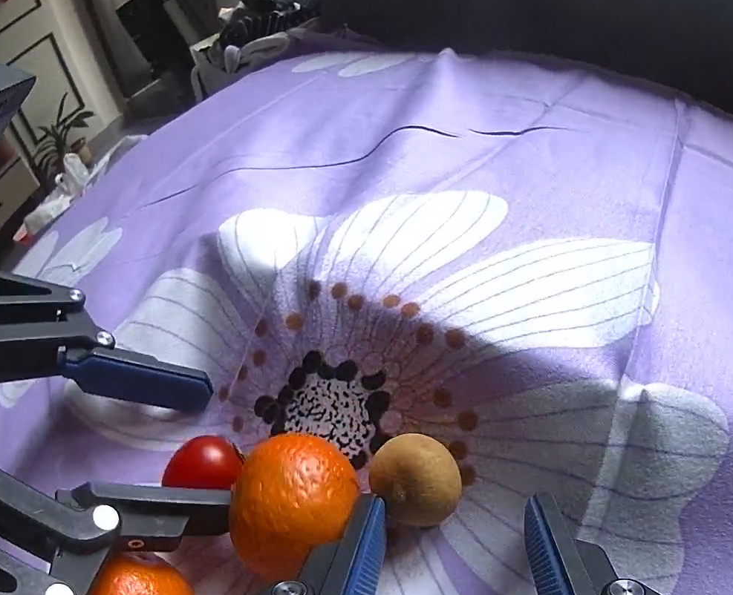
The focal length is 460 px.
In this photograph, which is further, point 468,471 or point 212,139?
point 212,139

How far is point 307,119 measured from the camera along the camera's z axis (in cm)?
34.1

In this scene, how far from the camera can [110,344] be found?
0.493 feet

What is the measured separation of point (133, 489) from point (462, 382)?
99 mm

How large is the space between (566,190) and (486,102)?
0.438 feet

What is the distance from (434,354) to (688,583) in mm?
97

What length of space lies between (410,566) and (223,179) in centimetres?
24.6

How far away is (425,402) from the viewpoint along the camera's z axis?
0.133m

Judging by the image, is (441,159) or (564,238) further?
(441,159)

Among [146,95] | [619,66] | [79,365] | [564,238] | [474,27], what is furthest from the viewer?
[146,95]

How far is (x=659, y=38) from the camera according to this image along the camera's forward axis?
300 millimetres

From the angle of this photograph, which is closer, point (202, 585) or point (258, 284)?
point (202, 585)

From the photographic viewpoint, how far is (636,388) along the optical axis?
4.04 inches

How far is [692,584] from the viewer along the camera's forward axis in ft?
0.238

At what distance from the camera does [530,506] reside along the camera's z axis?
9.8cm

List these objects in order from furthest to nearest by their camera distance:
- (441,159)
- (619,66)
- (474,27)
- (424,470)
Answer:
(474,27), (619,66), (441,159), (424,470)

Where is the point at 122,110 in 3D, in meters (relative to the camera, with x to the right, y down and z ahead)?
(-1.337, -1.056, 2.083)

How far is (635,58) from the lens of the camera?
1.061 feet

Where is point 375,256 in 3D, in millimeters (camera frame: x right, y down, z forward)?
(3, -15, 167)

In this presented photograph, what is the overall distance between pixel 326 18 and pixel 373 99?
0.992 ft

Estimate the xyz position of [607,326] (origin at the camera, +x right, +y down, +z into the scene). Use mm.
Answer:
(71, 7, 122)

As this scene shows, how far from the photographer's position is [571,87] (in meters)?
0.308

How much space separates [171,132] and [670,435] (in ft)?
1.587
